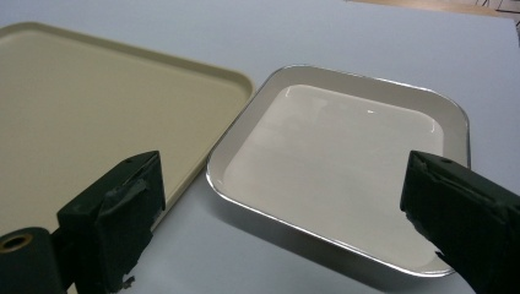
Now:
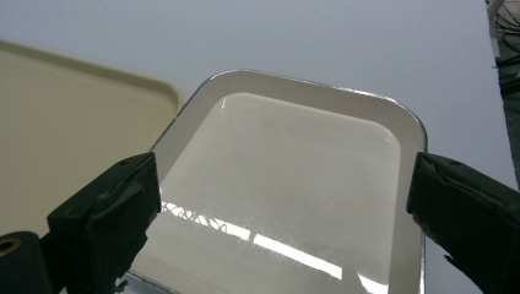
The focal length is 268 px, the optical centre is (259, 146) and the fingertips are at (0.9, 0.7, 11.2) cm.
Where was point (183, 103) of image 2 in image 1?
[255, 91]
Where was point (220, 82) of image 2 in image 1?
[284, 75]
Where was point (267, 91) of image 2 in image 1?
[325, 83]
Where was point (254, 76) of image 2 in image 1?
[314, 70]
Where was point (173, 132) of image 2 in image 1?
[245, 116]
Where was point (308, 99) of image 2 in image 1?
[360, 91]
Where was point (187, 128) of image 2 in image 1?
[256, 113]
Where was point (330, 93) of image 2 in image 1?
[381, 86]
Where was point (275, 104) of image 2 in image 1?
[331, 95]
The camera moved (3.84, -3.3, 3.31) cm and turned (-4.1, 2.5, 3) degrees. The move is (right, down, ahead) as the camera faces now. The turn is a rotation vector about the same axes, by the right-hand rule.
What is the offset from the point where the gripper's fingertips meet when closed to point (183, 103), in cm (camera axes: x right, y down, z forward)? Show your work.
Same point in image 1: (255, 91)
Lens distortion: small
Without the rotation = (255, 91) rotated by (4.1, -2.5, -3) degrees = (240, 71)
Parallax in x = 240 - 183 = 57 px
Pixels from centre = 240 - 259 = -19 px
Depth = (focal length * move right - pixels from centre * move ahead) / parallax = (268 * 3.84 - (-19) * 3.31) / 57 = (1029.12 - (-62.89)) / 57 = 1092.01 / 57 = 19.2 cm
Right of the camera = (x - centre x) * depth / focal length = (183 - 259) * 19.2 / 268 = -5.4 cm
Down from the camera = (y - centre y) * depth / focal length = (103 - 146) * 19.2 / 268 = -3.1 cm
From the fingertips = (right, down, depth) - fingertips = (-5.4, -3.1, 19.2) - (0.9, 0.7, 11.2) = (-6.3, -3.8, 8.0) cm
Is that point where the fingertips would close? no
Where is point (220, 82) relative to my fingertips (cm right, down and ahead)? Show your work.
Same point in image 1: (284, 75)
Lens distortion: small
Without the rotation = (284, 75) rotated by (4.1, -2.5, -3) degrees = (268, 53)
Parallax in x = 268 - 220 = 48 px
Pixels from centre = 268 - 259 = 9 px
Depth = (focal length * move right - pixels from centre * move ahead) / parallax = (268 * 3.84 - 9 * 3.31) / 48 = (1029.12 - 29.79) / 48 = 999.33 / 48 = 20.8 cm
Right of the camera = (x - centre x) * depth / focal length = (220 - 259) * 20.8 / 268 = -3.0 cm
Down from the camera = (y - centre y) * depth / focal length = (82 - 146) * 20.8 / 268 = -5.0 cm
From the fingertips = (right, down, depth) - fingertips = (-3.0, -5.0, 20.8) - (0.9, 0.7, 11.2) = (-3.9, -5.7, 9.6) cm
Is that point where the fingertips would close? no
